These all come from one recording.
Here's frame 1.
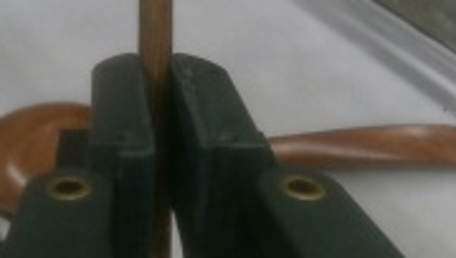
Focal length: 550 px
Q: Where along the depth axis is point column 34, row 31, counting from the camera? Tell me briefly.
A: About 0.227 m.
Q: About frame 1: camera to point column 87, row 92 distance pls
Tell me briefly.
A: About 0.217 m.
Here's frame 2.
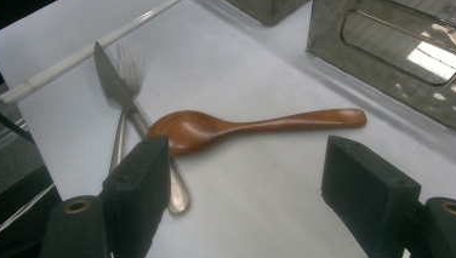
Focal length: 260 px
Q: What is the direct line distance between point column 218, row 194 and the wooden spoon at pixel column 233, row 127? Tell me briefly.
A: Roughly 0.054 m.
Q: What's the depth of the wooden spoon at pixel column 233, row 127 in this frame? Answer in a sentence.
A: The wooden spoon at pixel column 233, row 127 sits about 0.216 m away.
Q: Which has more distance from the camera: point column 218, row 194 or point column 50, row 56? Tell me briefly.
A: That's point column 50, row 56.
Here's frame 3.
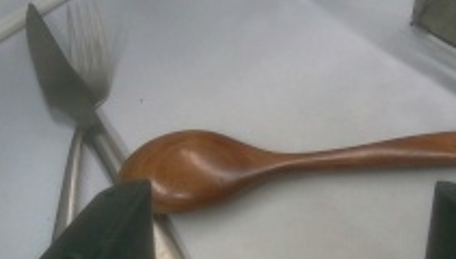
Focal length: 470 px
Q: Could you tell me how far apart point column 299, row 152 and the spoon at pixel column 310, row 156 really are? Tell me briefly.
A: They're about 0.017 m apart.
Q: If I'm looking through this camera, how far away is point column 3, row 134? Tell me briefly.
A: Point column 3, row 134 sits about 0.271 m away.
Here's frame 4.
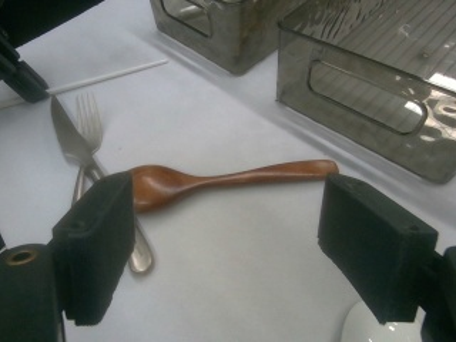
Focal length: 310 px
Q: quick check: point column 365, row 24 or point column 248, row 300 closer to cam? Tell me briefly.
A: Looks like point column 248, row 300.
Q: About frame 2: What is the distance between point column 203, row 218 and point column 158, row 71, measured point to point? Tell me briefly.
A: 0.163 m
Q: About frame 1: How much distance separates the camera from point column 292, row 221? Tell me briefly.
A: Roughly 0.067 m from the viewpoint.
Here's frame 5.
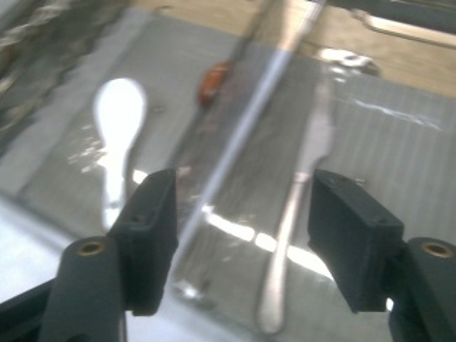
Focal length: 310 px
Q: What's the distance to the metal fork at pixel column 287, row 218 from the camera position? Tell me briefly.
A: 0.237 m from the camera.
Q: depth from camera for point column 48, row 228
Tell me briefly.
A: Estimated at 0.252 m.
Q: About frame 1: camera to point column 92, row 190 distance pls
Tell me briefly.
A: 0.067 m.
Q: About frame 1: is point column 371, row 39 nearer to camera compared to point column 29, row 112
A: no
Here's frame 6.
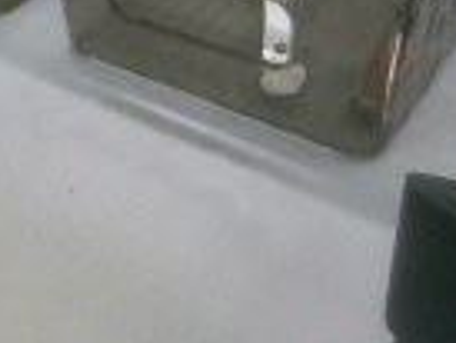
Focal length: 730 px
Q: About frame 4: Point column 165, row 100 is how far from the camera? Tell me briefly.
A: Somewhere near 0.313 m.
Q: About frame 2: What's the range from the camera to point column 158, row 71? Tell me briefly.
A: Depth: 0.280 m.
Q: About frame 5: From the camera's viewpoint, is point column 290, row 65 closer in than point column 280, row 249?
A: no
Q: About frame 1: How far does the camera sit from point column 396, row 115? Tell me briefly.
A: Approximately 0.227 m.
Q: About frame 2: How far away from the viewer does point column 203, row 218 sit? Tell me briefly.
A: Maybe 0.195 m.
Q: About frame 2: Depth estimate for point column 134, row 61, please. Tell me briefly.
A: Estimated at 0.293 m.
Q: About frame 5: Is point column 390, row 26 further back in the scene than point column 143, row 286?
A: yes
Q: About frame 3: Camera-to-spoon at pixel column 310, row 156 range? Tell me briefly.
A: Around 0.211 m.
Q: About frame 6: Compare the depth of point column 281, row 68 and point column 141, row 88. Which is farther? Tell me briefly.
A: The farther one is point column 141, row 88.
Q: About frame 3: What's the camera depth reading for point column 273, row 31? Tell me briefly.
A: Close to 0.277 m.
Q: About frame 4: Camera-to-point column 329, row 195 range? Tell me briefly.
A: About 0.095 m.
